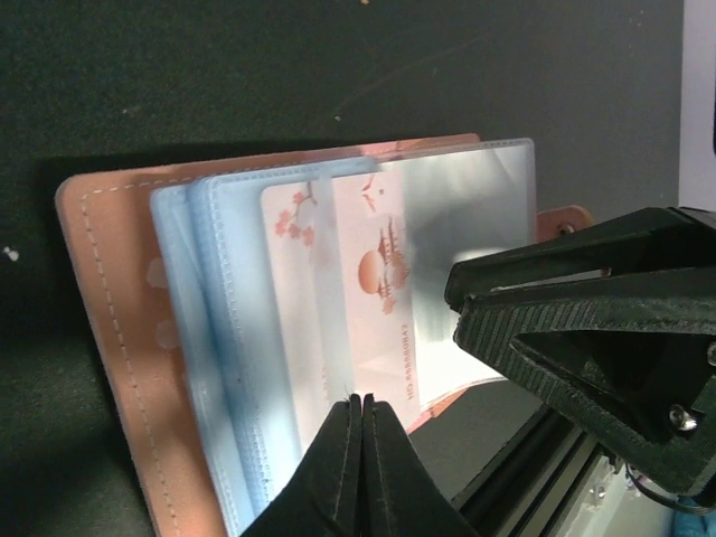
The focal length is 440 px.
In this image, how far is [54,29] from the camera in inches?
3.16

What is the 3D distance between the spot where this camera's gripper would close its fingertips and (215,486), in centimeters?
3.7

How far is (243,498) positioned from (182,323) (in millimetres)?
46

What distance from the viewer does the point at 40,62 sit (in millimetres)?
79

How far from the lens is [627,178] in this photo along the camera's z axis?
14.86 inches

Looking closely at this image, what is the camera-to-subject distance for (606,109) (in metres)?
0.32

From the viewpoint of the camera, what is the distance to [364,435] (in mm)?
76

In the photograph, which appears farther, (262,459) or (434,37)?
(434,37)

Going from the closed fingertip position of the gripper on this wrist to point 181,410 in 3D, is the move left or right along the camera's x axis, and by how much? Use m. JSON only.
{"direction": "left", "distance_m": 0.039}

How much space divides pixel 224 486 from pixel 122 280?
0.170ft

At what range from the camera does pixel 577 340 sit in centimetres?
15.1

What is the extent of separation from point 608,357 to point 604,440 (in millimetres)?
32

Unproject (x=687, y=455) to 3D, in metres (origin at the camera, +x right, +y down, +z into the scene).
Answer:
(0.088, 0.049, 0.117)

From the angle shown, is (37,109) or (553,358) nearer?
(37,109)

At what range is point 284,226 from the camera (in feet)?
0.34

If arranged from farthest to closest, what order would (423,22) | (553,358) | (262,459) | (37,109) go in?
(423,22) > (553,358) > (262,459) > (37,109)

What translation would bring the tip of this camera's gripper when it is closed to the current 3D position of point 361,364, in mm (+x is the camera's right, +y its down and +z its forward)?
(0, -6, 32)

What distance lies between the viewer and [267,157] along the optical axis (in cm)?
11.3

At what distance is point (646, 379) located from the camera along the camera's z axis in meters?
0.13

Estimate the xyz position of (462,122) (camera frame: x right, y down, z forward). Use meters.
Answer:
(0.043, -0.062, 0.182)

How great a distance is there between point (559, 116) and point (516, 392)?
0.531 feet

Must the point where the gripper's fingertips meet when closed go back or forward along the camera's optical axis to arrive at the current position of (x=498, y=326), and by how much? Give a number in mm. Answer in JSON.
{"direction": "forward", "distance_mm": 26}

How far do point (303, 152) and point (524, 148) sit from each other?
90 mm

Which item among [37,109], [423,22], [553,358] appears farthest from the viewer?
[423,22]

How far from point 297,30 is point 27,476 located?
0.392 feet

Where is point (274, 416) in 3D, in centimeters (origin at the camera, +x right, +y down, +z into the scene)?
(-2.1, 3.5, 10.6)

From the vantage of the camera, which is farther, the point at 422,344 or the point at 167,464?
the point at 422,344
